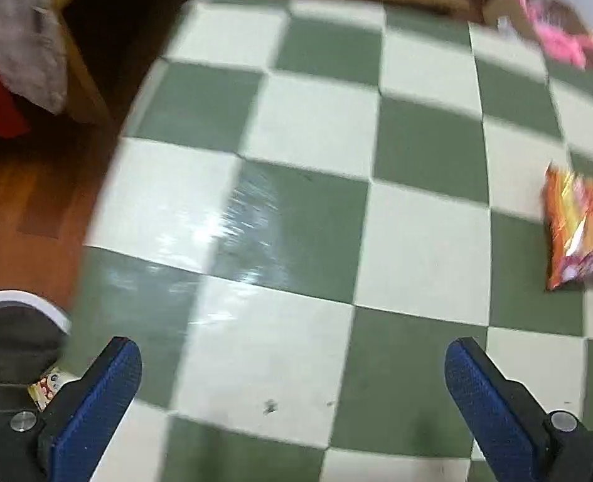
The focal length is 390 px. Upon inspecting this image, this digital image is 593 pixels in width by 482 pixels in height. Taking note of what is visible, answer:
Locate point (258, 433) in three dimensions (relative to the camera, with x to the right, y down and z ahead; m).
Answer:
(-0.019, 0.097, 0.175)

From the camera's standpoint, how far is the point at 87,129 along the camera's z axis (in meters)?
0.759

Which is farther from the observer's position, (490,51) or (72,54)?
(72,54)

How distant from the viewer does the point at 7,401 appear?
0.404 meters

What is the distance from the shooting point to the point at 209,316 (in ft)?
0.643

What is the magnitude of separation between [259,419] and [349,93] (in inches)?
8.41

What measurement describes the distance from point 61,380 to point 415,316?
0.679 feet

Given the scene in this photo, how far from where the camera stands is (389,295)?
204mm

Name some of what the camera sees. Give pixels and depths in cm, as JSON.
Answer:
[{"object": "white-rimmed bin", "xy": [0, 357], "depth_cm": 40.0}, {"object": "green-and-white checkered table", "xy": [320, 194], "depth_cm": 22.4}]

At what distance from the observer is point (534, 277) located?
0.210m

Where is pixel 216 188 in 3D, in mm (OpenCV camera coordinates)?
(-47, -31, 223)

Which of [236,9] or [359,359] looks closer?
[359,359]

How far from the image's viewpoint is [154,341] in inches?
7.46

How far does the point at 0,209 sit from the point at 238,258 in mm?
798

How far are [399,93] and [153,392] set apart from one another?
249 millimetres

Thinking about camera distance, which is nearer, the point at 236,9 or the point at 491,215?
the point at 491,215

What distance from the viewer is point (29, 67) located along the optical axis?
0.475 meters

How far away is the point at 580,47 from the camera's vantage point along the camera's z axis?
66.9 cm
